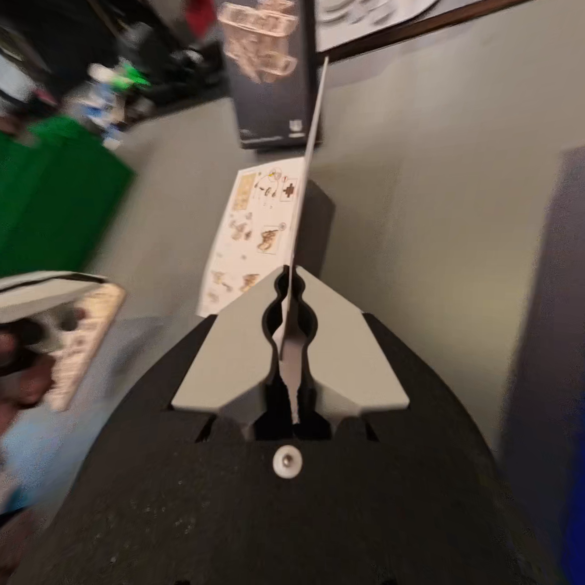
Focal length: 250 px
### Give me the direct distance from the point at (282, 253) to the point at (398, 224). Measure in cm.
9.1

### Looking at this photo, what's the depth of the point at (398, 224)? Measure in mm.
187

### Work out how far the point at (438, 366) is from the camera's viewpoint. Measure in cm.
14.8

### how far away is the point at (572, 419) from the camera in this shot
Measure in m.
0.118

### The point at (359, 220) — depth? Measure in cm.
20.3

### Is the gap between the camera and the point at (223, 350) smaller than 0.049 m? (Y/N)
N

